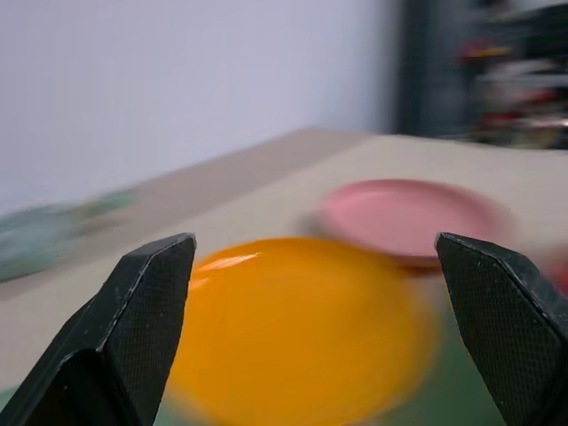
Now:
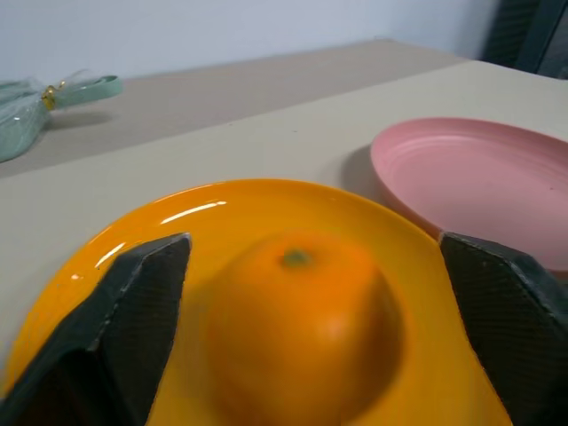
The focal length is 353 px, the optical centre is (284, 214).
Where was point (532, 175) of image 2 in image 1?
[436, 205]
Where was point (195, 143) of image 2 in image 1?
[199, 226]
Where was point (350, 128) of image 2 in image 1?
[307, 196]
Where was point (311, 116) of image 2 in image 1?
[276, 193]
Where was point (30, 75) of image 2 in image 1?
[50, 199]
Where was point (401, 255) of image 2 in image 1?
[363, 264]
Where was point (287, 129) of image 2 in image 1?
[262, 205]
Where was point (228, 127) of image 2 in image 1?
[218, 211]
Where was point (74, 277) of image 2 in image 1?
hidden
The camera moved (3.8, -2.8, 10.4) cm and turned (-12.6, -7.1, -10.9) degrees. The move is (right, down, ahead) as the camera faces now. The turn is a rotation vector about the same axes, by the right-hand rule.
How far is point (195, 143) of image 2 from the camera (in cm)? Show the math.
In image 1: (199, 226)
Lens distortion: small
Corrected for the turn = (199, 226) rotated by (12.6, 7.1, 10.9) degrees = (249, 136)
Disparity in x = 249 - 195 = 54 px
Pixels from centre = 249 - 284 = -35 px
Depth = (focal length * move right - pixels from centre * move ahead) / disparity = (353 * 3.8 - (-35) * 10.4) / 54 = (1341.4 - (-364)) / 54 = 1705.4 / 54 = 31.6 cm
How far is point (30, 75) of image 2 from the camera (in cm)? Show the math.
In image 1: (50, 199)
Lens distortion: small
Corrected for the turn = (50, 199) rotated by (12.6, 7.1, 10.9) degrees = (113, 84)
Disparity in x = 113 - 30 = 83 px
Pixels from centre = 113 - 284 = -171 px
Depth = (focal length * move right - pixels from centre * move ahead) / disparity = (353 * 3.8 - (-171) * 10.4) / 83 = (1341.4 - (-1778.4)) / 83 = 3119.8 / 83 = 37.6 cm
